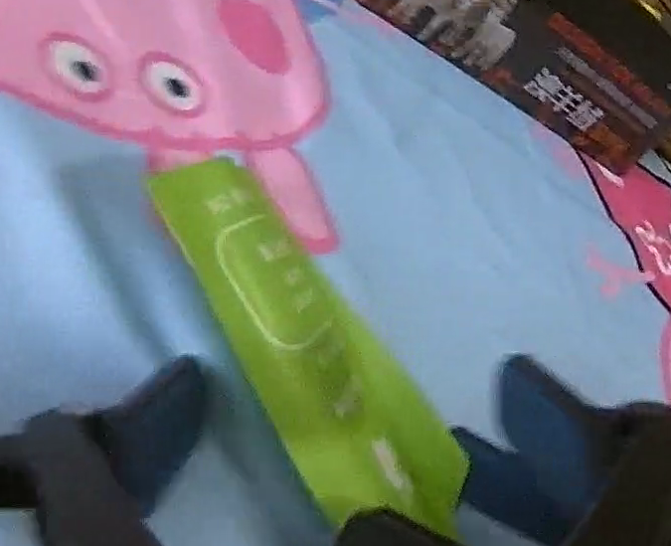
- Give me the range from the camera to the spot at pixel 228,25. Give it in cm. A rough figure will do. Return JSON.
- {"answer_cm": 23}
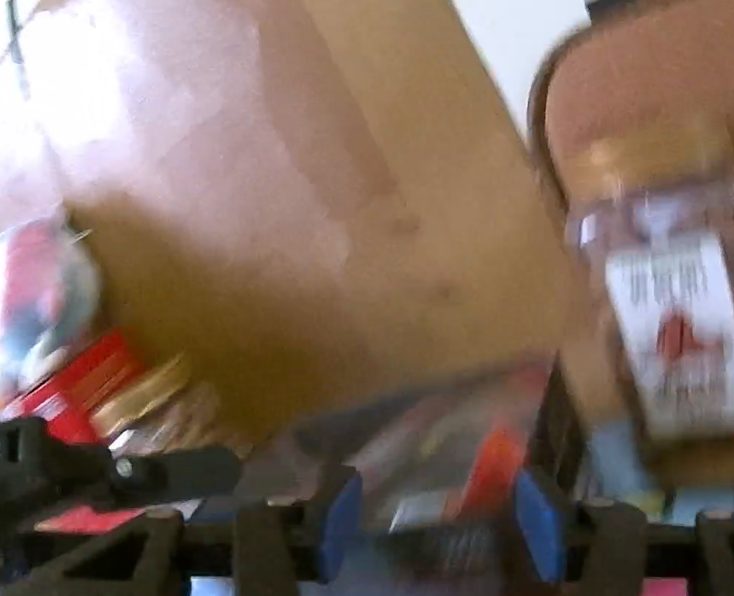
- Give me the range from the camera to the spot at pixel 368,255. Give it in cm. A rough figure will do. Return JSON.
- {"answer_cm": 39}
